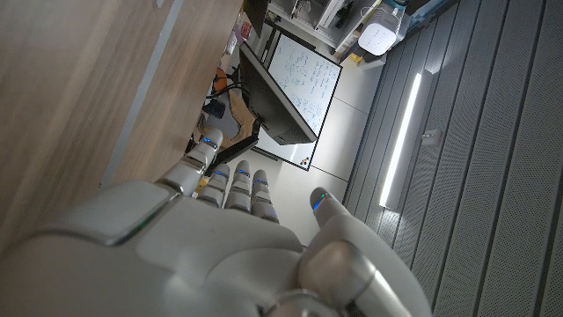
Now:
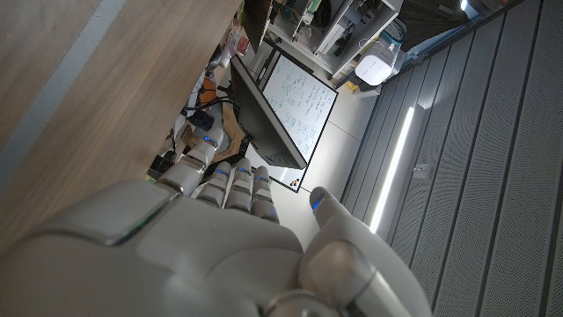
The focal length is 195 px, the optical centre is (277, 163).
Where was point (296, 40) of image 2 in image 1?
[295, 17]
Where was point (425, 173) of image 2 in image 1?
[434, 139]
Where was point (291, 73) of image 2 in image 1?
[293, 52]
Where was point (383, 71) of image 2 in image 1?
[388, 39]
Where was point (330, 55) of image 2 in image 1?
[331, 27]
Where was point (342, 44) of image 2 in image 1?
[343, 15]
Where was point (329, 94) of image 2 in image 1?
[333, 69]
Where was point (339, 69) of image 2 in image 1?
[342, 41]
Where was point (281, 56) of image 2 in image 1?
[282, 36]
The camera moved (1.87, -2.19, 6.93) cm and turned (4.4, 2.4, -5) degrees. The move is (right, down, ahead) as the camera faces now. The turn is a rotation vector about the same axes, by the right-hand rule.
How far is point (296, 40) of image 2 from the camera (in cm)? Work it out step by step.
In image 1: (295, 17)
Lens distortion: small, but non-square pixels can throw off triangulation
Estimated depth ≈ 221.7 cm
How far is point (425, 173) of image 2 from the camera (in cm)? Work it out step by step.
In image 1: (434, 139)
Lens distortion: small
Corrected for the turn = (434, 139) rotated by (-4.4, -2.4, 5) degrees = (421, 167)
Disparity in y = 167 - 173 = -6 px, too small to triangulate
Estimated depth ≈ 161.5 cm
